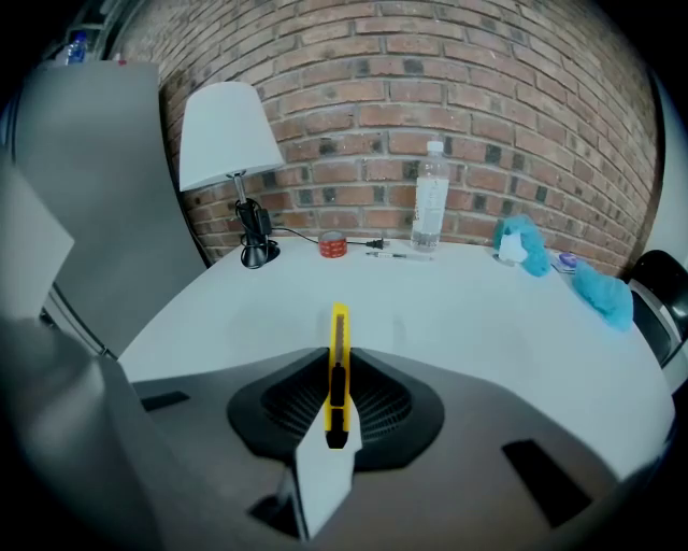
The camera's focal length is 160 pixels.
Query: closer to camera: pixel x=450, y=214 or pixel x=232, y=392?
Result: pixel x=232, y=392
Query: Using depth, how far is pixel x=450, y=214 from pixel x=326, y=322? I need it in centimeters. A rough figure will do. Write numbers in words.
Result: thirty-seven centimetres
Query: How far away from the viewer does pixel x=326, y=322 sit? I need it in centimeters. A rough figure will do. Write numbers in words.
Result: twenty-two centimetres
